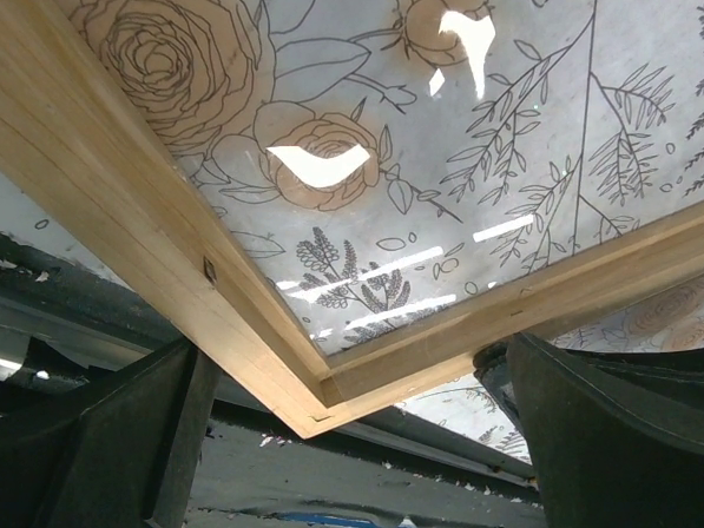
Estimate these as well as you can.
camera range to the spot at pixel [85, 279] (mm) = 150
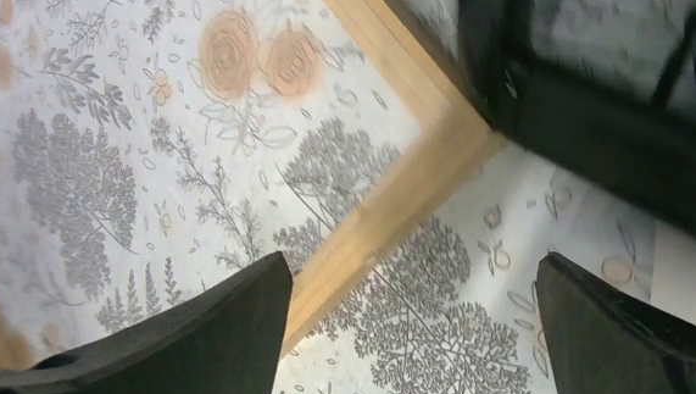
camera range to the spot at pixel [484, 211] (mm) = 169
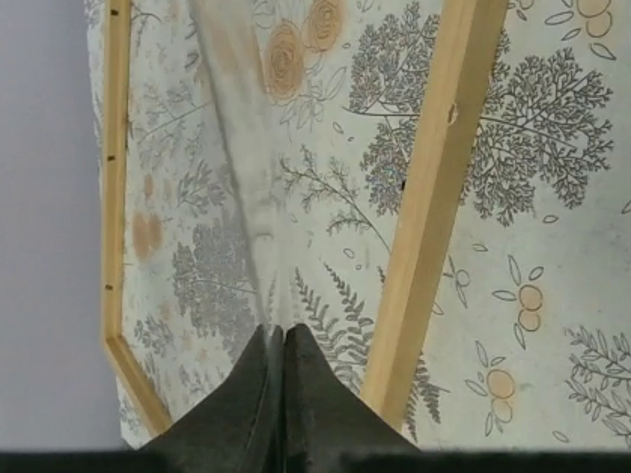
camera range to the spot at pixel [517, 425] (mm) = 236
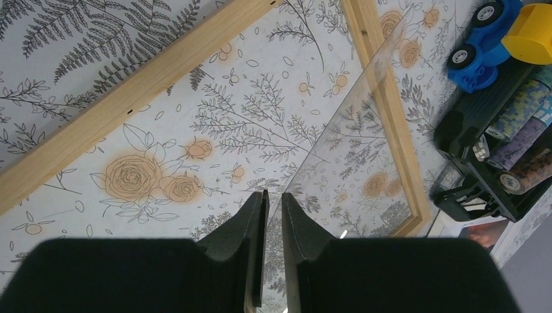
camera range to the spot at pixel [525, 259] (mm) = 808
